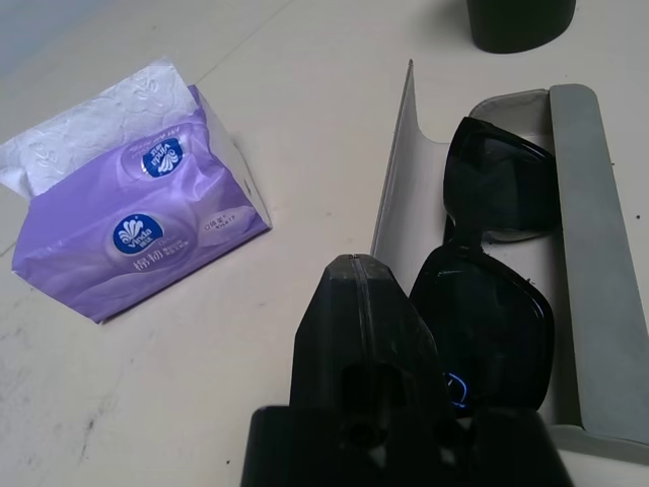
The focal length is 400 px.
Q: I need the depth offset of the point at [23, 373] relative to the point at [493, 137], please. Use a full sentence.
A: How much farther the point at [23, 373] is than the point at [493, 137] from the camera: 55 millimeters.
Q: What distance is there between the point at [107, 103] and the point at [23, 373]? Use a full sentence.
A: Taking depth into account, the point at [107, 103] and the point at [23, 373] are 170 millimeters apart.
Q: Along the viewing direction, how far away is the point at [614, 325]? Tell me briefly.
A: The point at [614, 325] is at a depth of 116 millimeters.
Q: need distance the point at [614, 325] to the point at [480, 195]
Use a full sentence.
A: The 3D distance between the point at [614, 325] and the point at [480, 195] comes to 71 millimeters.
